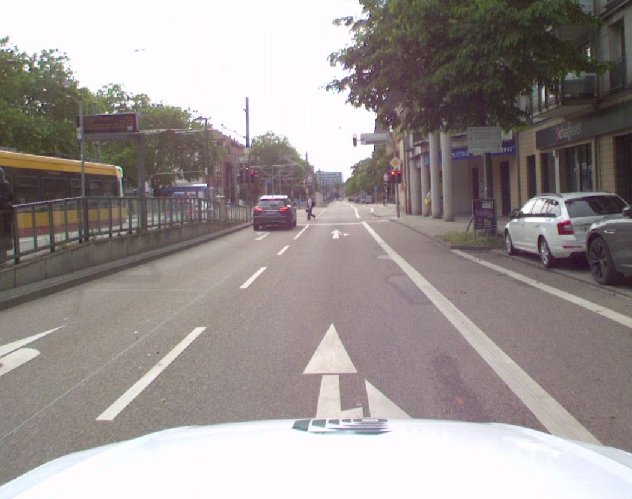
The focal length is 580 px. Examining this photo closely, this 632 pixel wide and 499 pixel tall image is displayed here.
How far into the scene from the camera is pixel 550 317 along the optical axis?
6985 mm

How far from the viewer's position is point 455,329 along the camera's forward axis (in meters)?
6.51

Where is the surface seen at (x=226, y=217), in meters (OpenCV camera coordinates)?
(-4.17, -1.54, 27.54)

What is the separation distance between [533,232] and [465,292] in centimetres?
403

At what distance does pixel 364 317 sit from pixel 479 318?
139cm

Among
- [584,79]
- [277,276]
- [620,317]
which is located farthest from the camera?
[584,79]

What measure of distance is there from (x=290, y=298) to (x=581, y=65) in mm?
13743

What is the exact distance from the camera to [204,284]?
1051 cm

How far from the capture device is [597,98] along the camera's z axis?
19.2 metres

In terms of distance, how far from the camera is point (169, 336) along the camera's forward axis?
659cm

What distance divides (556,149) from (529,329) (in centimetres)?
1928

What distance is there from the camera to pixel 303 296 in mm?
9017

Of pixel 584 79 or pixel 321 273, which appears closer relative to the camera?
pixel 321 273

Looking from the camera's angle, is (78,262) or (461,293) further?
(78,262)

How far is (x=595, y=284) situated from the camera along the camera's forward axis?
9.42m

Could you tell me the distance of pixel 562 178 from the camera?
76.0ft

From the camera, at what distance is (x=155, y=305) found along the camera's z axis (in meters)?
8.53

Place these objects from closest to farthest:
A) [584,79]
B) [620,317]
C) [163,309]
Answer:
[620,317] → [163,309] → [584,79]

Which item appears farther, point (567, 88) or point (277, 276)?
point (567, 88)

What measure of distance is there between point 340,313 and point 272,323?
104 cm

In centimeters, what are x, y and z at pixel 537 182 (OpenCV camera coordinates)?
(1007, -299, 2585)

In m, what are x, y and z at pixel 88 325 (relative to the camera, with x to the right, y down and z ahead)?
(-2.75, 0.89, 7.26)

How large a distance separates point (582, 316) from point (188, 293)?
5854 millimetres
